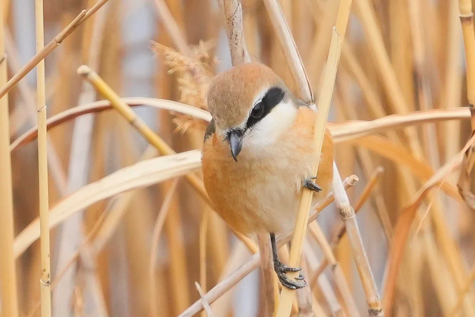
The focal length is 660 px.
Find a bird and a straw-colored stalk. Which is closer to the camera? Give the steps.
Bird: at (262, 155), depth ≈ 29.1 cm
Straw-colored stalk: at (147, 135), depth ≈ 33.8 cm
Comparison: 29.1 < 33.8
Closer: bird
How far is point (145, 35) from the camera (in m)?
0.400
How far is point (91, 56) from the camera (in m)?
0.377
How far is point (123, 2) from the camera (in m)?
0.390
